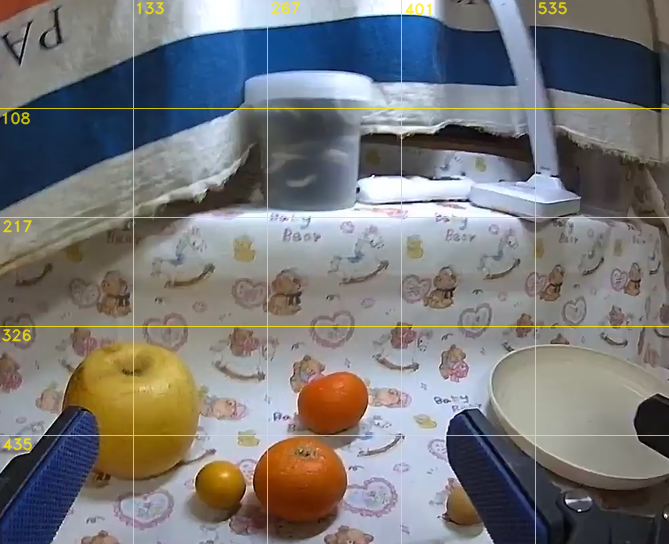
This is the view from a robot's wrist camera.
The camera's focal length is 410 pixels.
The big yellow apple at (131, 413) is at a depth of 0.193 meters.
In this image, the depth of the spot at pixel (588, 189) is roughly 0.411 meters.
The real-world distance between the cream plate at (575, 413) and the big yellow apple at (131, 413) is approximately 0.329 meters.
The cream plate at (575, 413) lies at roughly 0.288 meters from the camera.
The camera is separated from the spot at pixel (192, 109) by 0.253 meters.
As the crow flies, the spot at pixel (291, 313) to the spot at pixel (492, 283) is 0.182 meters.
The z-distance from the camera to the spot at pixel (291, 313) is 0.319 meters.
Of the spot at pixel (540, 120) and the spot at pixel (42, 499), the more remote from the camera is the spot at pixel (540, 120).
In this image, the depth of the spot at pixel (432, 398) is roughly 0.328 meters.
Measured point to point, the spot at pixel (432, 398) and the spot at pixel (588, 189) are 0.307 meters apart.
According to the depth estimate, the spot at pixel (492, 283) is 0.354 meters from the camera.
